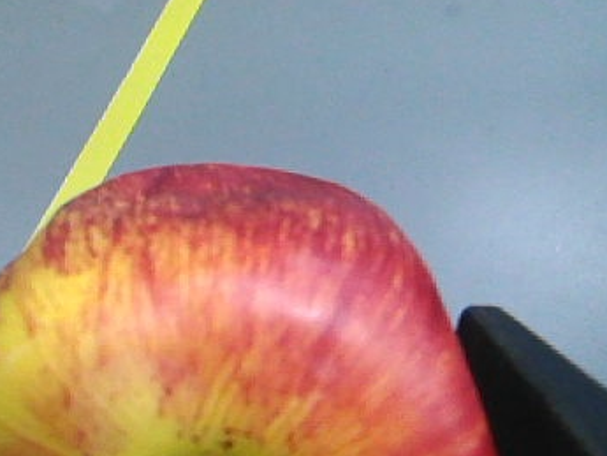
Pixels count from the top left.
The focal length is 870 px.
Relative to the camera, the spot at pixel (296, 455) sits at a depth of 0.3 ft.
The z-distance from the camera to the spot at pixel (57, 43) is 4.6 ft.
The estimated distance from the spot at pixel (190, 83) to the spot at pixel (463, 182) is 1.5 ft.
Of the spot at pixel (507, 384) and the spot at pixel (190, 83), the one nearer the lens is the spot at pixel (507, 384).
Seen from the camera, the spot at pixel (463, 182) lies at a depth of 4.2 ft.
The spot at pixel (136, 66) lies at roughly 4.5 ft from the camera.
